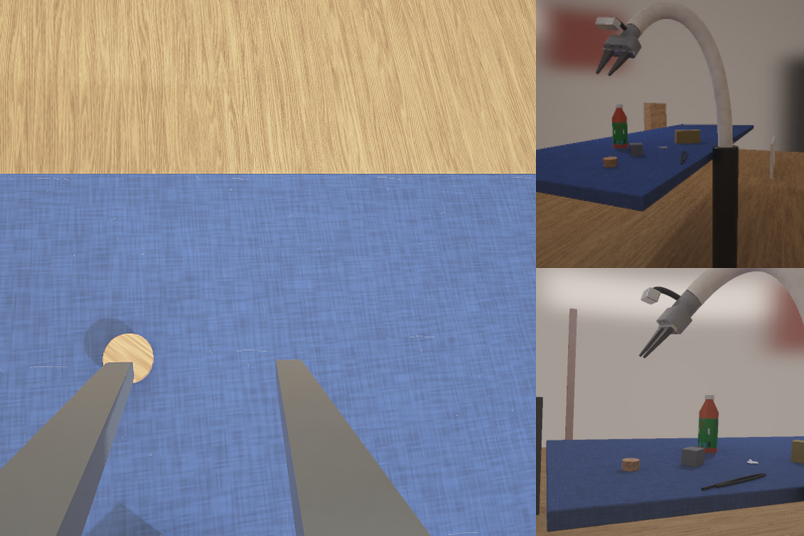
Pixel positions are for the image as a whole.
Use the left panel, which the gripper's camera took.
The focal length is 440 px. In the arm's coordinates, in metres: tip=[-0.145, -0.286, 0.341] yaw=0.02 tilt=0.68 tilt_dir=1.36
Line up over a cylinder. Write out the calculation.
Cylinder: at (130, 352)
Where the gripper would land, going straight down: (173, 388)
Gap right in the picture ≈ -0.034 m
Gap up in the picture ≈ 0.027 m
Picture right, in the arm's axes = (cos(yaw), sin(yaw)) = (cos(0.02), sin(0.02)) = (1.000, 0.020)
Picture up, in the arm's axes = (-sin(yaw), cos(yaw)) = (-0.020, 1.000)
Move = gap right × picture right + gap up × picture up = -0.034 × (1.000, 0.020) + 0.027 × (-0.020, 1.000) = (-0.035, 0.026) m
Goal = tip + move = (-0.145, -0.286) + (-0.035, 0.026) = (-0.180, -0.260) m
Length of the move = √((-0.035)² + 0.026²) = 0.044 m
Lined up before moving (within 0.02 m)? 0.044 ≥ 0.02, so no
